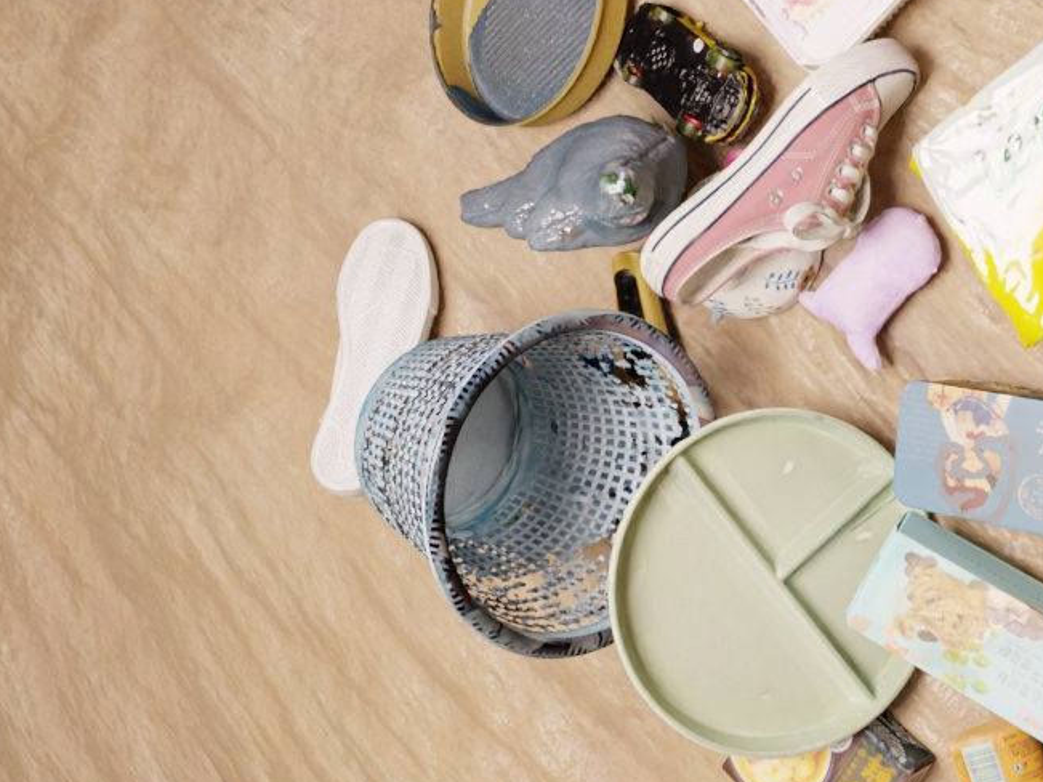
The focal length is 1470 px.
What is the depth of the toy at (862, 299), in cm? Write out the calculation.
Opposite edges: (927, 217), (827, 322)
Real span across the line of sight ≈ 10.0 cm
Apparent span = √((927 − 827)² + (322 − 217)²) = 145 px
Depth = focal length × real span / apparent span = 1470 × 10.0 / 145 = 101.4 cm
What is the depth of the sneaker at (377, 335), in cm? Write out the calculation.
Opposite edges: (397, 219), (355, 498)
Real span across the line of sight ≈ 24.2 cm
Apparent span = √((397 − 355)² + (498 − 219)²) = 282 px
Depth = focal length × real span / apparent span = 1470 × 24.2 / 282 = 126.1 cm
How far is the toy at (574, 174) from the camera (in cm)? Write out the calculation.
Opposite edges: (460, 197), (688, 175)
Real span across the line of sight ≈ 16.8 cm
Apparent span = √((688 − 460)² + (197 − 175)²) = 229 px
Depth = focal length × real span / apparent span = 1470 × 16.8 / 229 = 107.8 cm
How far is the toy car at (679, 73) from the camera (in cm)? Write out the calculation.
Opposite edges: (625, 29), (752, 124)
Real span across the line of sight ≈ 11.9 cm
Apparent span = √((752 − 625)² + (124 − 29)²) = 159 px
Depth = focal length × real span / apparent span = 1470 × 11.9 / 159 = 110.0 cm
